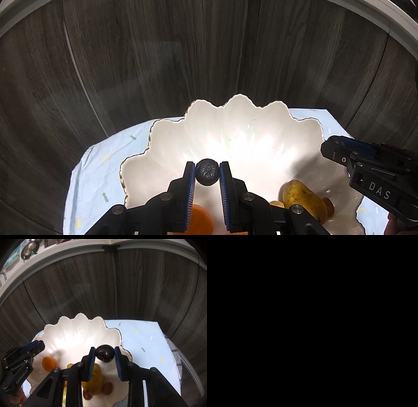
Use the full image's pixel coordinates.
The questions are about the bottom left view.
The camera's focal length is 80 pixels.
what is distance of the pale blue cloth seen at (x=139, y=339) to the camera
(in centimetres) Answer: 22.1 cm
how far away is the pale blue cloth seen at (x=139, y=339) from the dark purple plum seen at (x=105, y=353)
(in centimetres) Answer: 15.4 cm
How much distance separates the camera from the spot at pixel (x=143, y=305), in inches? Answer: 12.3 in
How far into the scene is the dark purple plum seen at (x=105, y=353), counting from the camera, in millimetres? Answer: 107 mm
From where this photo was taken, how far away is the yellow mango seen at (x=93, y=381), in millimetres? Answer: 128 mm
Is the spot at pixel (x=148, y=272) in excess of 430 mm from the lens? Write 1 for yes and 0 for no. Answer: 0
